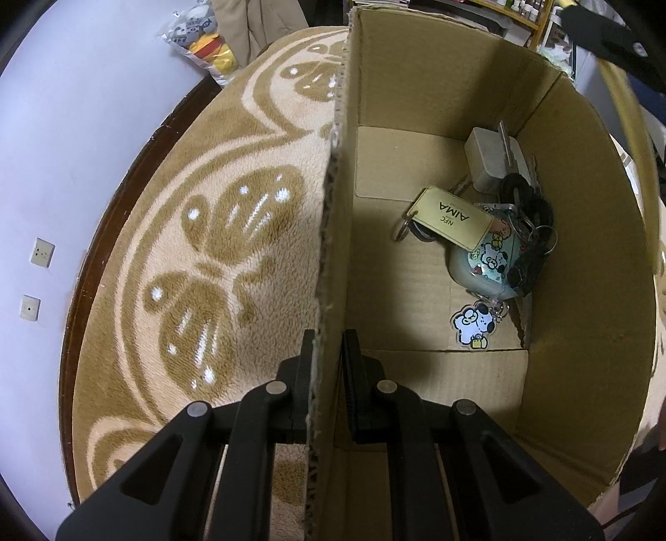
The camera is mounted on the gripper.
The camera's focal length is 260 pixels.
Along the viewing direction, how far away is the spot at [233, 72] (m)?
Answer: In camera coordinates, the spot at [233, 72] has a depth of 0.719m.
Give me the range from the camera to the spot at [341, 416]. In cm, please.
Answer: Relative to the camera, the spot at [341, 416] sits at a depth of 13.7cm.
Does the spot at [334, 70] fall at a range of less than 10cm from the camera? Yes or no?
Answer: No.
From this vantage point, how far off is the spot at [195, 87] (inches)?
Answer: From where the picture was taken, the spot at [195, 87] is about 30.7in away.
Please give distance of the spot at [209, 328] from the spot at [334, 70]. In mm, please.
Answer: The distance of the spot at [209, 328] from the spot at [334, 70] is about 306mm.
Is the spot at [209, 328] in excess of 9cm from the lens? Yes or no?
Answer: Yes.
